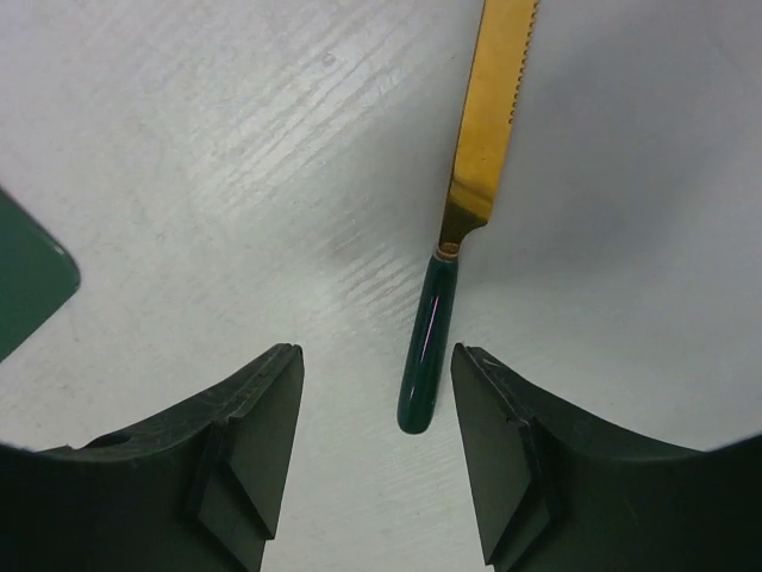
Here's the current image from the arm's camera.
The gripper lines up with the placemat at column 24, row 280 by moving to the left.
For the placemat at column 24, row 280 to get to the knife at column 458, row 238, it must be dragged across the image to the right.
